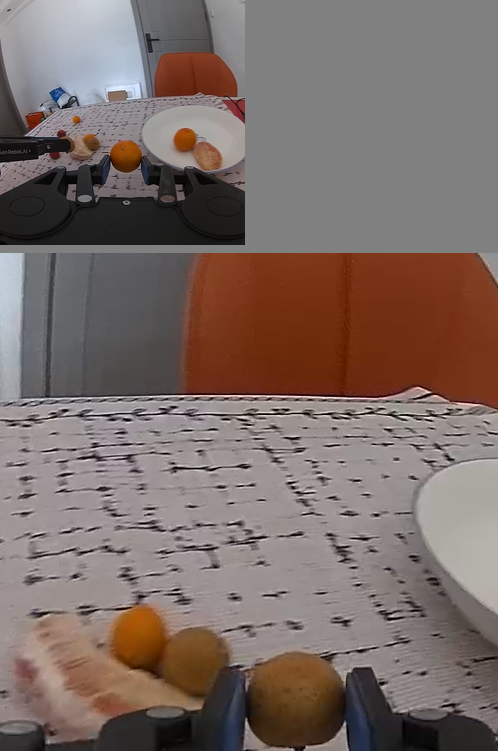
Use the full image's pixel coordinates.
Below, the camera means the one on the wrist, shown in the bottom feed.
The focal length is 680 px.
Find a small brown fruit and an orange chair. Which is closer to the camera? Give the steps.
Small brown fruit: at (296, 701), depth ≈ 13.8 cm
Orange chair: at (346, 293), depth ≈ 81.9 cm
Compare the depths: 13.8 < 81.9
Closer to the camera: small brown fruit
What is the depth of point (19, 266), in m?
1.441
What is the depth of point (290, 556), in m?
0.337
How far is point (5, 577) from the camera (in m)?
0.281
